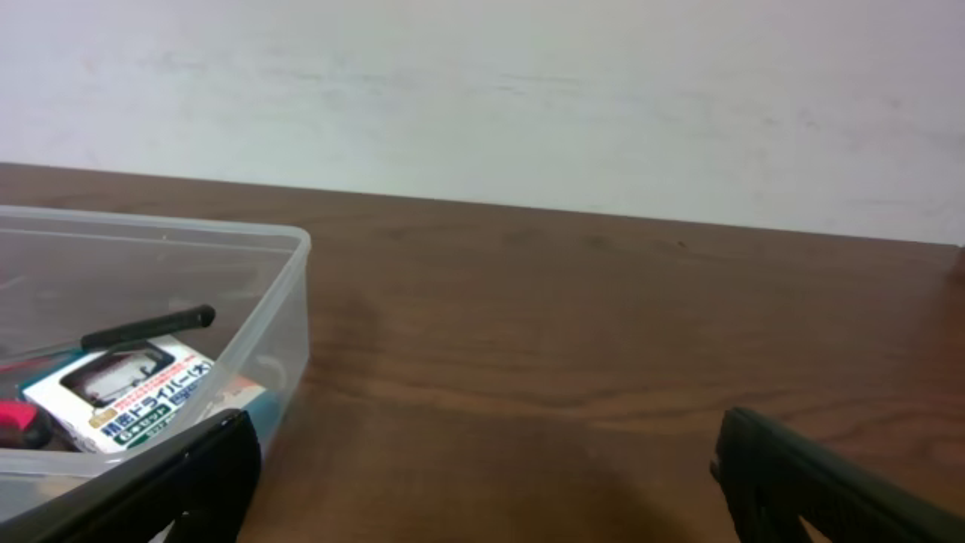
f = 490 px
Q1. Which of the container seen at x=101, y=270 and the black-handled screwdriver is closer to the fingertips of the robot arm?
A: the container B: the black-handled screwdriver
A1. B

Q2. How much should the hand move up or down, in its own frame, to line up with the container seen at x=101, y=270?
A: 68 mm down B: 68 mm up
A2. A

